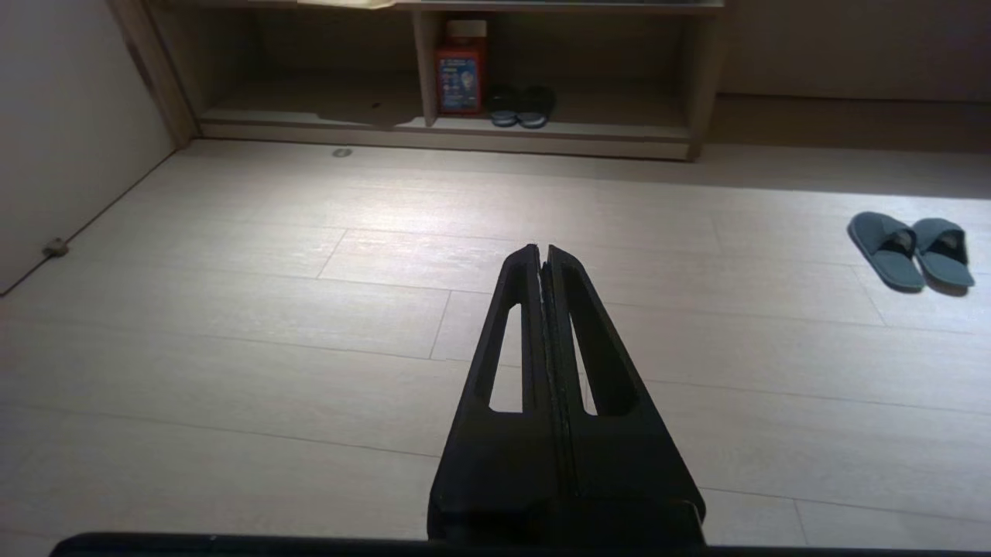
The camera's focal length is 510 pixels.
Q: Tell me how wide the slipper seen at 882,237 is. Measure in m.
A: 0.116 m
